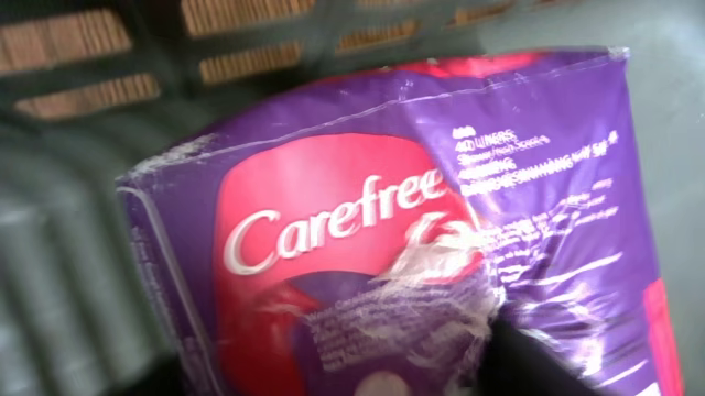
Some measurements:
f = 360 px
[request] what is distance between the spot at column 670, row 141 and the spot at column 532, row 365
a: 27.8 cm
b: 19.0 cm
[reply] b: 19.0 cm
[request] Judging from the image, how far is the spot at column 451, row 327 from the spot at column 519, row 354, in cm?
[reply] 1.3 cm.
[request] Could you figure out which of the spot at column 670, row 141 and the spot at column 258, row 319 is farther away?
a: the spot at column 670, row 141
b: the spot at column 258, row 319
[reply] a: the spot at column 670, row 141
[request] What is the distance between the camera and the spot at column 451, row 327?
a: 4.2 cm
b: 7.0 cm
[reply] b: 7.0 cm
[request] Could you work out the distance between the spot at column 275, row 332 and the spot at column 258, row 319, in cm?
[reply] 0.4 cm.
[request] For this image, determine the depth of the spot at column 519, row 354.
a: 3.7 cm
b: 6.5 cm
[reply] b: 6.5 cm
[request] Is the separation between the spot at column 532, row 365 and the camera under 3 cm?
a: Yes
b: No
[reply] b: No
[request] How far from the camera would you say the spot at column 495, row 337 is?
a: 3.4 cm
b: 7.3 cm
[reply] b: 7.3 cm
